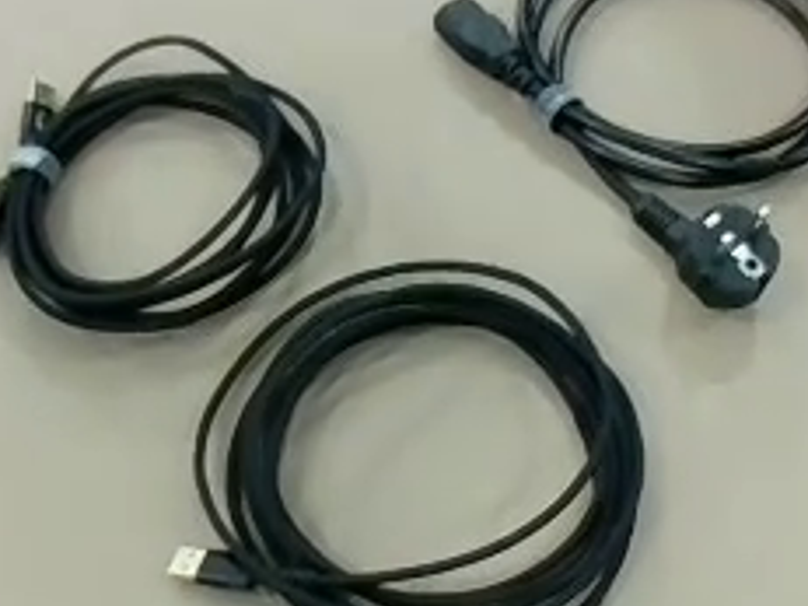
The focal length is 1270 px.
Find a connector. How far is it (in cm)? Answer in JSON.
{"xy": [722, 250], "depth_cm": 47.0}
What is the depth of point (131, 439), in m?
0.473
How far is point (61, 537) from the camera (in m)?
0.456
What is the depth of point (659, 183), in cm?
52.5
